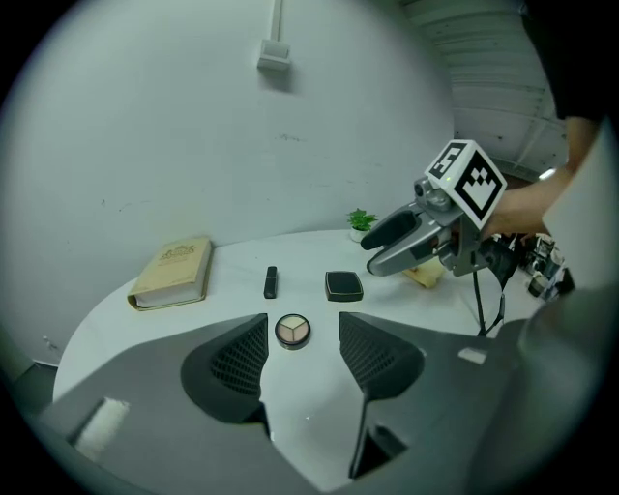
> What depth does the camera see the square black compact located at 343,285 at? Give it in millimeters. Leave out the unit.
259
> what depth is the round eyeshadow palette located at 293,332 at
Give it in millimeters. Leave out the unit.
181
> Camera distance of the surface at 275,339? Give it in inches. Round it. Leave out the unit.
7
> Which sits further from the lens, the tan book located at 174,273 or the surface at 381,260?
tan book located at 174,273
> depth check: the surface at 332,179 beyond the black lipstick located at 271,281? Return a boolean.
true
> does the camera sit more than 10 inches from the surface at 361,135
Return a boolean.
true
